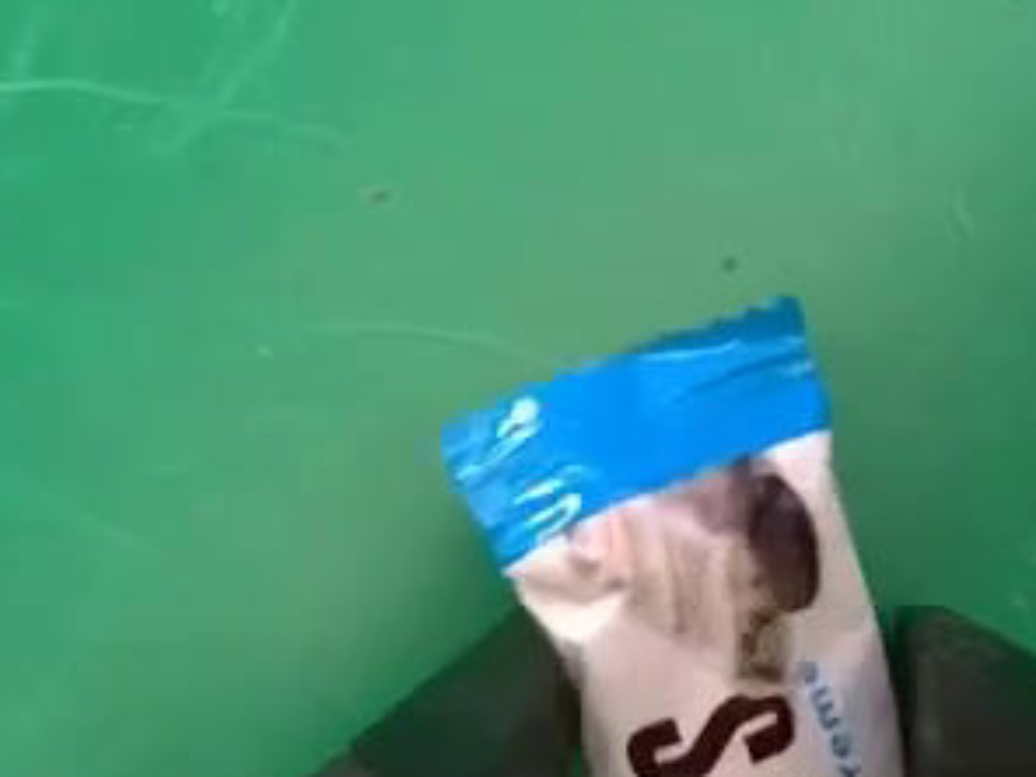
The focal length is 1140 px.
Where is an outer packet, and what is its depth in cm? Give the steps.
Position in the image: (645, 484)
Endpoints: (592, 772), (888, 688)
Apparent span = √((888 − 592)² + (772 − 688)²) = 308 px
True span ≈ 2.6 cm
Depth = focal length × true span ÷ apparent span = 1140 × 2.6 ÷ 308 = 9.6 cm
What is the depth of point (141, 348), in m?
0.110
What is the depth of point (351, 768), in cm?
7.3
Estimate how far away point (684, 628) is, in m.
0.090
